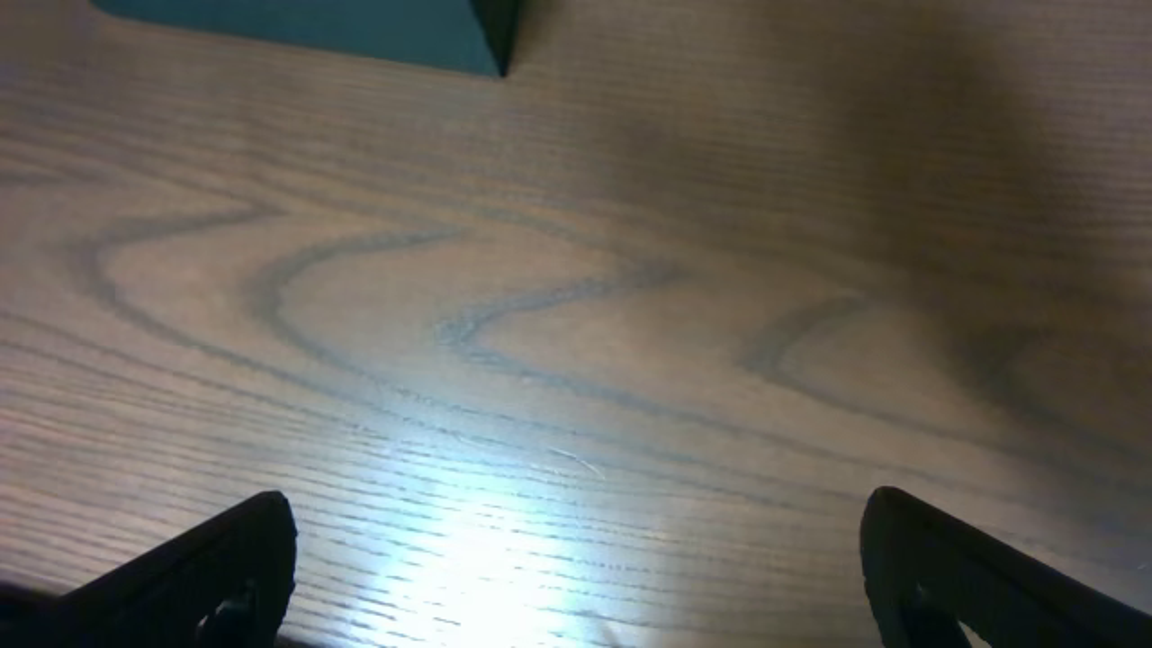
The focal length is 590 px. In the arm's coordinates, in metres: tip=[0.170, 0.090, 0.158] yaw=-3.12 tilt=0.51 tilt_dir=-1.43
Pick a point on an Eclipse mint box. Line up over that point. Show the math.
Eclipse mint box: at (454, 35)
Going straight down, the gripper lands at: (598, 427)
Offset right in the image ≈ -0.058 m
Offset up in the image ≈ 0.164 m
Image right, in the arm's axes = (cos(yaw), sin(yaw)) = (cos(-3.12), sin(-3.12)) = (-1.000, -0.022)
Image up, in the arm's axes = (-sin(yaw), cos(yaw)) = (0.022, -1.000)
Move = offset right · image right + offset up · image up = -0.058 · (-1.000, -0.022) + 0.164 · (0.022, -1.000) = (0.062, -0.163) m
New position = tip + move = (0.170, 0.090) + (0.062, -0.163) = (0.232, -0.073) m
Distance to move = √(0.062² + (-0.163)²) = 0.174 m
Lined up to begin with (within 0.02 m)? 0.174 ≥ 0.02, so no
